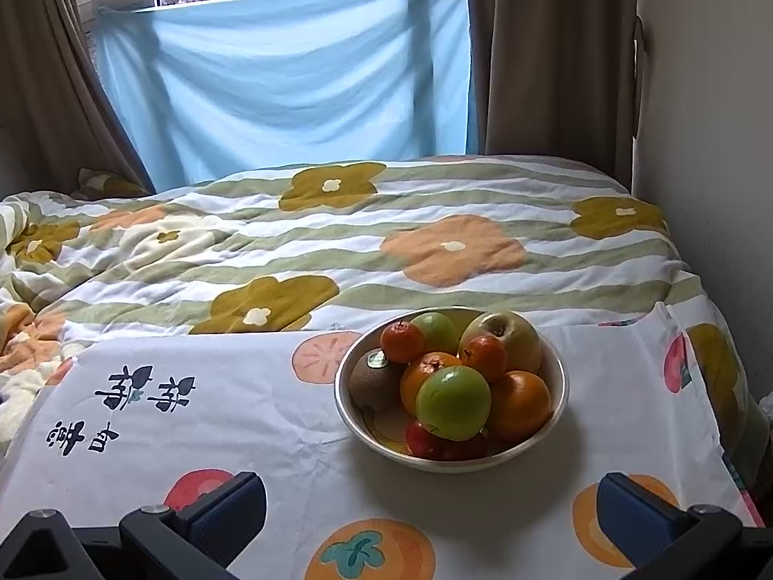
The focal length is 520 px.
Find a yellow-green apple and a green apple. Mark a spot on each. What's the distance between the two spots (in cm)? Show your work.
Yellow-green apple: at (508, 340), depth ~ 42.9 cm
Green apple: at (453, 402), depth ~ 36.5 cm
Gap across the image ~ 6.7 cm
Depth gap = 42.9 - 36.5 = 6.4 cm
Total distance = sqrt(gap across the image**2 + depth gap**2) = sqrt(6.7**2 + 6.4**2) = 9.3 cm
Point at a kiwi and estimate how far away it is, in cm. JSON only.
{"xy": [373, 381], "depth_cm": 43.2}
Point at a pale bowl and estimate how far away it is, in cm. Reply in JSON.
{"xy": [503, 452], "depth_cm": 37.0}
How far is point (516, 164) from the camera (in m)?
1.320
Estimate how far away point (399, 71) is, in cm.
151.3
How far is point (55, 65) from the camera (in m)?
1.219
